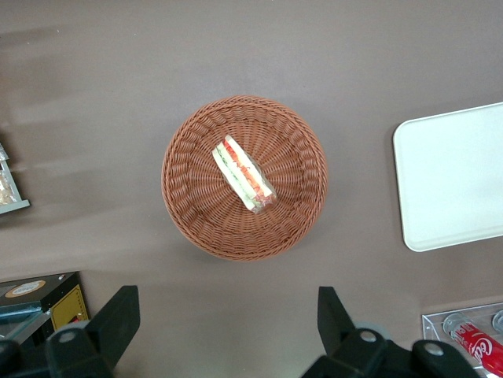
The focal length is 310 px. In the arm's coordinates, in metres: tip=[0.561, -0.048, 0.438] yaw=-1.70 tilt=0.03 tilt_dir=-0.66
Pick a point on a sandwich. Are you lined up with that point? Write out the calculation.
Sandwich: at (244, 176)
Going straight down, the gripper lands at: (241, 197)
Gap right in the image ≈ 0.004 m
Gap up in the image ≈ 0.033 m
Image right, in the arm's axes = (cos(yaw), sin(yaw)) = (cos(-1.70), sin(-1.70)) = (-0.129, -0.992)
Image up, in the arm's axes = (-sin(yaw), cos(yaw)) = (0.992, -0.129)
Move = gap right × image right + gap up × image up = 0.004 × (-0.129, -0.992) + 0.033 × (0.992, -0.129) = (0.032, -0.008) m
Target = tip + move = (0.561, -0.048) + (0.032, -0.008) = (0.593, -0.056) m
Distance to move = √(0.032² + (-0.008)²) = 0.033 m
Lined up (within 0.02 m)? 0.033 ≥ 0.02, so no
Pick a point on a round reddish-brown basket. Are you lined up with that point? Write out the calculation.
Round reddish-brown basket: at (189, 213)
Going straight down, the gripper lands at: (241, 197)
Gap right in the image ≈ -0.102 m
Gap up in the image ≈ -0.041 m
Image right, in the arm's axes = (cos(yaw), sin(yaw)) = (cos(-1.70), sin(-1.70)) = (-0.129, -0.992)
Image up, in the arm's axes = (-sin(yaw), cos(yaw)) = (0.992, -0.129)
Move = gap right × image right + gap up × image up = -0.102 × (-0.129, -0.992) + (-0.041) × (0.992, -0.129) = (-0.028, 0.106) m
Target = tip + move = (0.561, -0.048) + (-0.028, 0.106) = (0.533, 0.058) m
Distance to move = √((-0.028)² + 0.106²) = 0.110 m
Lined up (within 0.02 m)? 0.110 ≥ 0.02, so no
